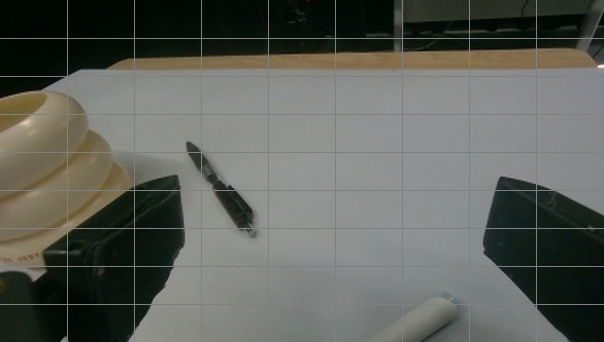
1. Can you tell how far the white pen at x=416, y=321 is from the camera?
0.14 m
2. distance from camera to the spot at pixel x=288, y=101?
0.35 m
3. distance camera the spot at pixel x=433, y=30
1.77 m
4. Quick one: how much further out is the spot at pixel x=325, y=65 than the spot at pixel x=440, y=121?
0.18 m
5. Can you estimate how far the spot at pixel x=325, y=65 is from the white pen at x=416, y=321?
0.38 m
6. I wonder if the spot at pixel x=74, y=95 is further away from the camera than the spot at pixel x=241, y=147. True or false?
true
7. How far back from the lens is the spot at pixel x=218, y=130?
0.33 m
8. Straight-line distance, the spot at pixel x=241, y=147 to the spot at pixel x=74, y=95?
0.39 m
